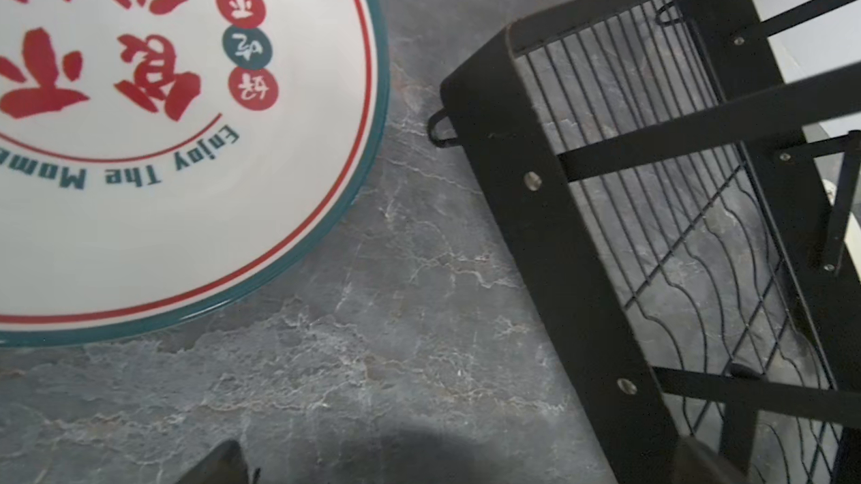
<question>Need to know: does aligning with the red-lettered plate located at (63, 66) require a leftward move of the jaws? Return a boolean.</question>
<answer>true</answer>
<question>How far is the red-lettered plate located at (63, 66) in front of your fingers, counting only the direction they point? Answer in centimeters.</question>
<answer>about 9.3 cm</answer>
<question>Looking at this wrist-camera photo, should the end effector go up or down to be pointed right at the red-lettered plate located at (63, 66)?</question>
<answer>up</answer>
